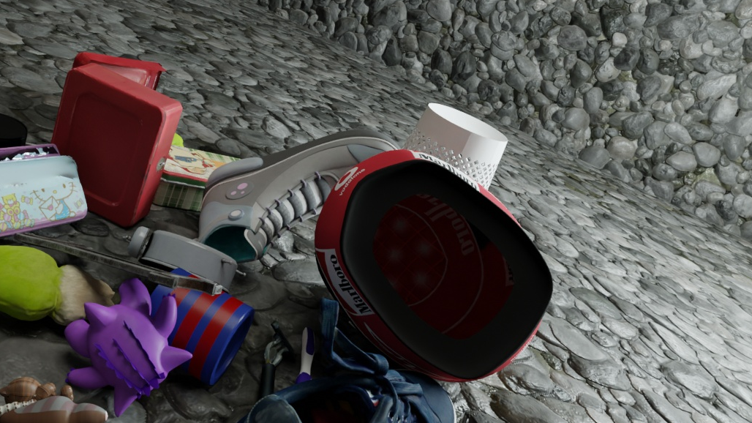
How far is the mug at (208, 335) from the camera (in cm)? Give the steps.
Edge pixels: (152, 310), (254, 310)
Real span across the view ≈ 9.1 cm
Span in pixels = 254 - 152 = 102 px
Focal length ≈ 670 px
Depth = focal length · real span / span in pixels = 670 · 9.1 / 102 = 59.8 cm
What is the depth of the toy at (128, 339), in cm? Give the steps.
Edge pixels: (67, 382), (176, 300)
Real span across the view ≈ 10.6 cm
Span in pixels = √((176 - 67)² + (382 - 300)²) = 136 px
Depth = focal length · real span / span in pixels = 670 · 10.6 / 136 = 52.2 cm
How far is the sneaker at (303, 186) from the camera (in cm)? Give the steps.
Edge pixels: (211, 247), (366, 130)
Real span across the view ≈ 22.5 cm
Span in pixels = √((366 - 211)² + (247 - 130)²) = 194 px
Depth = focal length · real span / span in pixels = 670 · 22.5 / 194 = 77.7 cm
